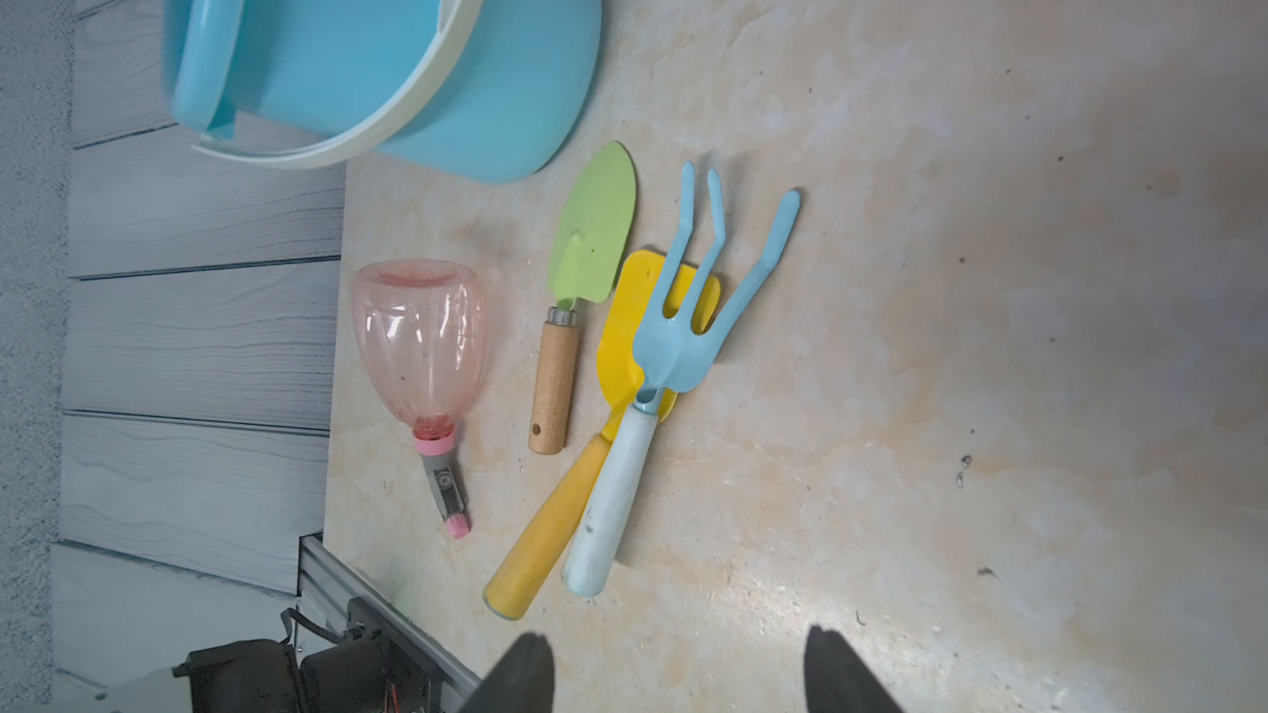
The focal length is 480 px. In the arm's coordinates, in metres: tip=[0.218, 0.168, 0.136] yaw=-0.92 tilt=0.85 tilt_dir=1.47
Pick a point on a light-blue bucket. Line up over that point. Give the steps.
Light-blue bucket: at (318, 34)
Where the gripper would land: (883, 524)
Error right in the image ≈ -0.176 m
Error up in the image ≈ 0.187 m
Image right, in the arm's axes = (cos(yaw), sin(yaw)) = (cos(-0.92), sin(-0.92)) = (0.606, -0.796)
Image up, in the arm's axes = (-sin(yaw), cos(yaw)) = (0.796, 0.606)
Move = error right * image right + error up * image up = -0.176 * (0.606, -0.796) + 0.187 * (0.796, 0.606) = (0.042, 0.253) m
Target = tip + move = (0.218, 0.168) + (0.042, 0.253) = (0.260, 0.421) m
Length of the move = sqrt(0.042^2 + 0.253^2) = 0.256 m
Lined up to begin with (within 0.02 m)? 0.256 >= 0.02, so no
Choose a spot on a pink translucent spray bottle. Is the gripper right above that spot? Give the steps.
Pink translucent spray bottle: at (418, 300)
Where the gripper would land: (883, 524)
Error right in the image ≈ -0.272 m
Error up in the image ≈ 0.107 m
Image right, in the arm's axes = (cos(yaw), sin(yaw)) = (cos(-0.92), sin(-0.92)) = (0.606, -0.796)
Image up, in the arm's axes = (-sin(yaw), cos(yaw)) = (0.796, 0.606)
Move = error right * image right + error up * image up = -0.272 * (0.606, -0.796) + 0.107 * (0.796, 0.606) = (-0.080, 0.281) m
Target = tip + move = (0.218, 0.168) + (-0.080, 0.281) = (0.138, 0.449) m
Length of the move = sqrt((-0.080)^2 + 0.281^2) = 0.292 m
Lined up (within 0.02 m)? 0.292 >= 0.02, so no
